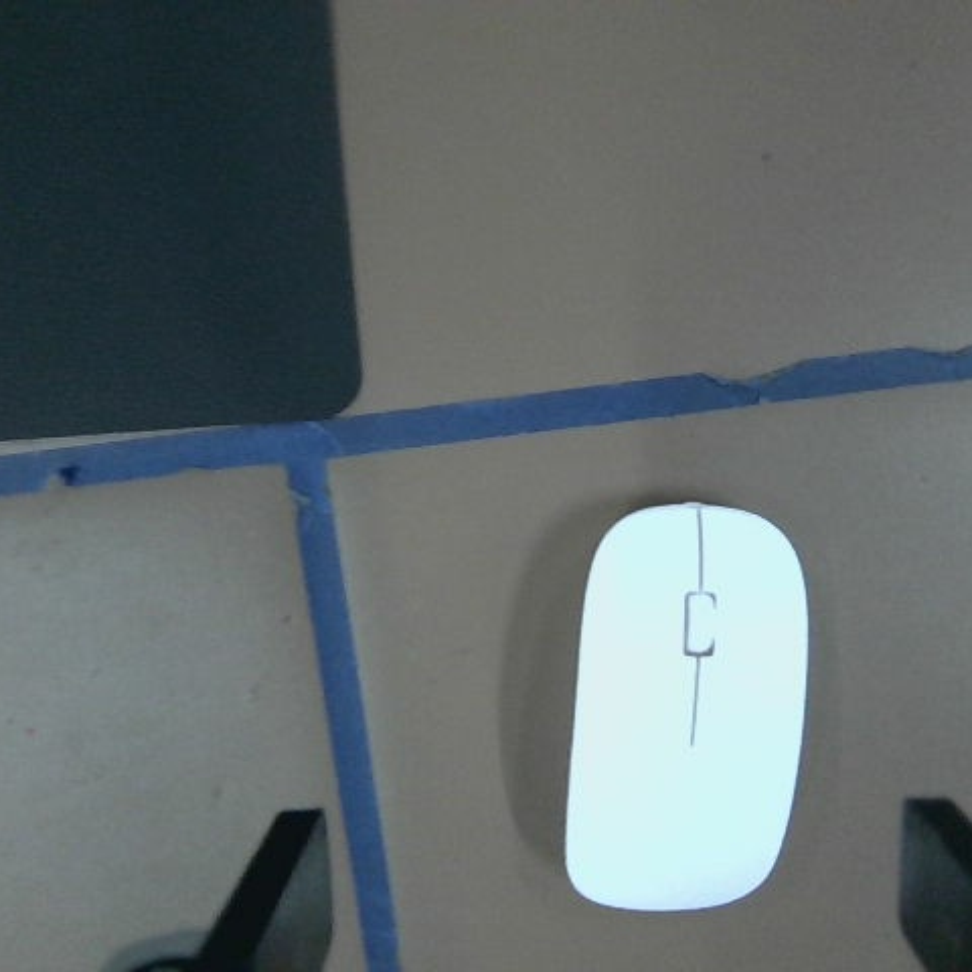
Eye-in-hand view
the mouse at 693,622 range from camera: 22 cm
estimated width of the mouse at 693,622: 6 cm
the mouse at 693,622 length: 11 cm
